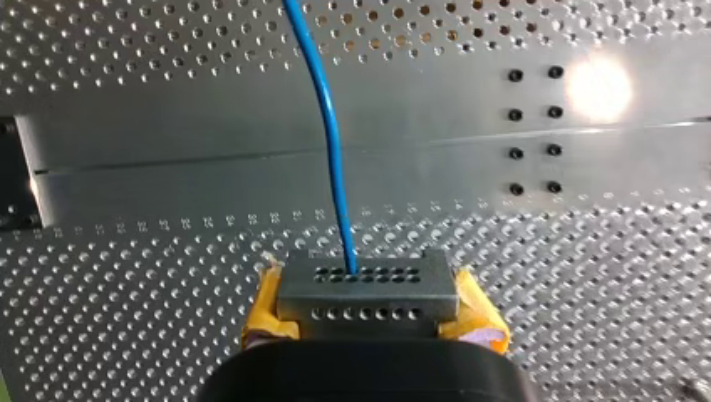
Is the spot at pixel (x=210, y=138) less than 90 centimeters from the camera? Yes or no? yes
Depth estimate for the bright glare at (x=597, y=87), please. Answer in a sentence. The camera is separated from the bright glare at (x=597, y=87) by 39 centimeters.
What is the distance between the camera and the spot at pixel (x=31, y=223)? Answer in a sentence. Seen from the camera, the spot at pixel (x=31, y=223) lies at a depth of 45 centimeters.
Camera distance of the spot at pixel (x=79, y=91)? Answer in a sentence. The depth of the spot at pixel (x=79, y=91) is 42 centimeters.
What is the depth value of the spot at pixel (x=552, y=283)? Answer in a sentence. The distance from the camera to the spot at pixel (x=552, y=283) is 44 centimeters.
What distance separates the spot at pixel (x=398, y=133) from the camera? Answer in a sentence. Seen from the camera, the spot at pixel (x=398, y=133) lies at a depth of 41 centimeters.
